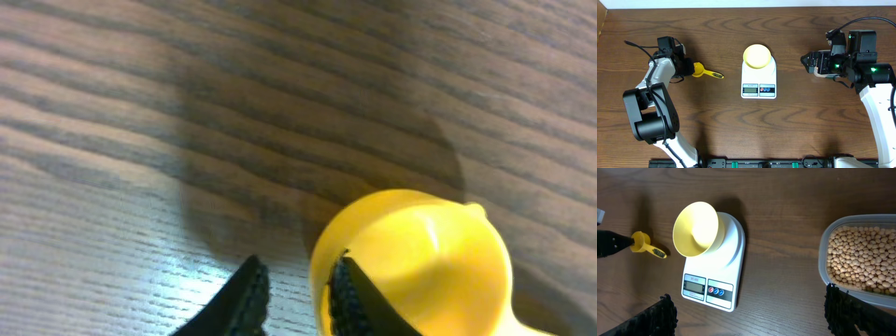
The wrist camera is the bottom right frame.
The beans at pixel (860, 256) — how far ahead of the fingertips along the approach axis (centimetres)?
12.8 centimetres ahead.
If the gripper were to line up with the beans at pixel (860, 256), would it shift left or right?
For the beans at pixel (860, 256), it's right.
